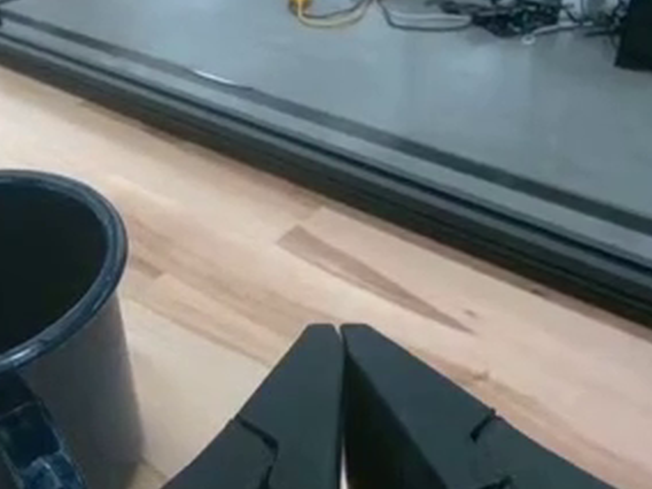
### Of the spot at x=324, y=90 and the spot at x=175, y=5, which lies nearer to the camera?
the spot at x=324, y=90

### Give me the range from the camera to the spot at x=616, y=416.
0.9 ft

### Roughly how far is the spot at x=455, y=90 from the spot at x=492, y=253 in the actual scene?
7.4 ft

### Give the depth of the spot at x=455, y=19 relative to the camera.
10.0 ft

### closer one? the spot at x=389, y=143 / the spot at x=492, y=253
the spot at x=492, y=253

